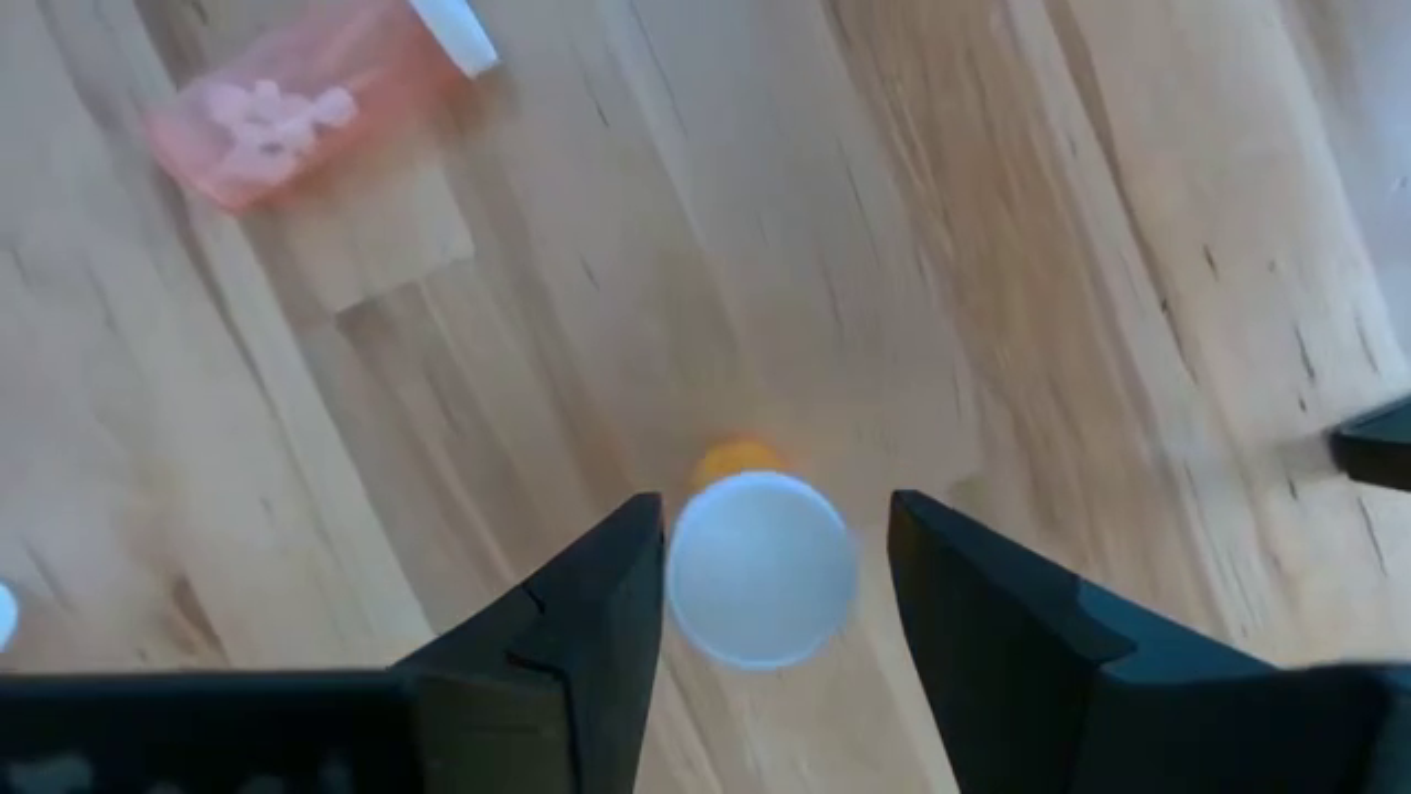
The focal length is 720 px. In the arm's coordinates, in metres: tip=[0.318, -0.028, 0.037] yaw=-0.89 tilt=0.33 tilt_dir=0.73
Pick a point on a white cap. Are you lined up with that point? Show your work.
White cap: at (759, 567)
Going straight down, the gripper lands at: (790, 521)
Gap right in the image ≈ -0.005 m
Gap up in the image ≈ -0.004 m
Image right, in the arm's axes = (cos(yaw), sin(yaw)) = (cos(-0.89), sin(-0.89)) = (0.629, -0.777)
Image up, in the arm's axes = (-sin(yaw), cos(yaw)) = (0.777, 0.629)
Move = gap right × image right + gap up × image up = -0.005 × (0.629, -0.777) + (-0.004) × (0.777, 0.629) = (-0.006, 0.001) m
Target = tip + move = (0.318, -0.028) + (-0.006, 0.001) = (0.312, -0.027) m
Distance to move = √((-0.006)² + 0.001²) = 0.006 m
Lined up (within 0.02 m)? 0.006 < 0.02, so yes
